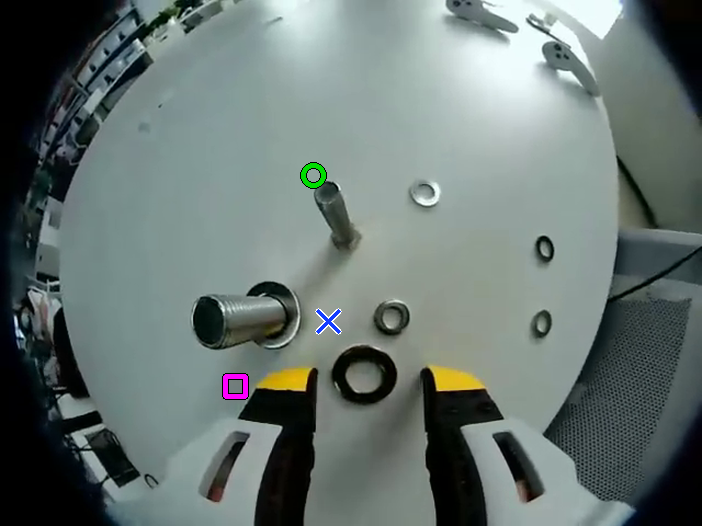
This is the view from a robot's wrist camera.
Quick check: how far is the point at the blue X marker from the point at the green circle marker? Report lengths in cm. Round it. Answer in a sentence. As the crow flies, the point at the blue X marker to the point at the green circle marker is 9 cm.
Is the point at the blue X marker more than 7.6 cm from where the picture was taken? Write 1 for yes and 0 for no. 1
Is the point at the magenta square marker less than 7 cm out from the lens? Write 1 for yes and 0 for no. 0
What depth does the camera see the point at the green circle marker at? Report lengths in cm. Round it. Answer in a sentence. The range from the camera to the point at the green circle marker is 14 cm.
